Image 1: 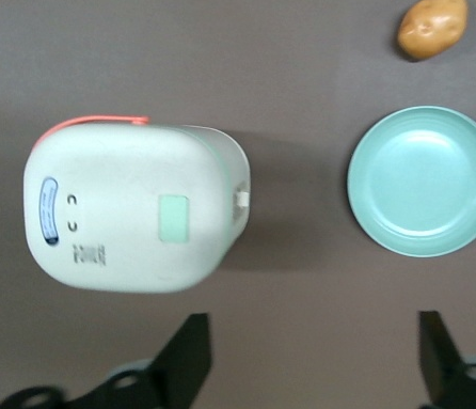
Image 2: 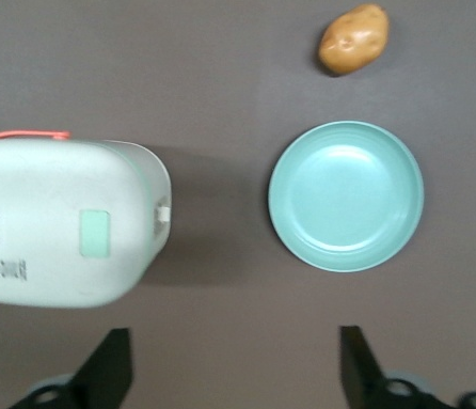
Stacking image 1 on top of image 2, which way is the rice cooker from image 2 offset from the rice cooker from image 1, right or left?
Left.

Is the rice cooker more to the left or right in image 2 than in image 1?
Left.

